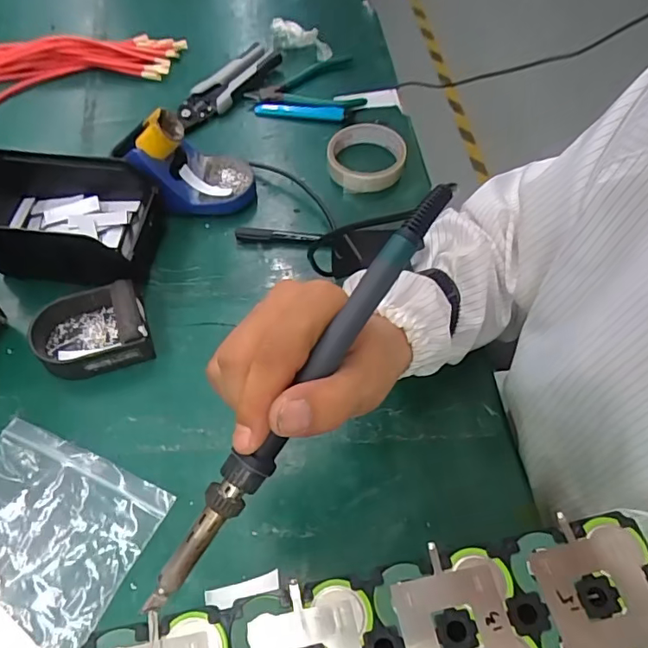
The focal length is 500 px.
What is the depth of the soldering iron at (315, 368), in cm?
23.1
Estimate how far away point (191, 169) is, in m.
0.491
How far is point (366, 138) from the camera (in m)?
0.562
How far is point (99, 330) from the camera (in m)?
0.442
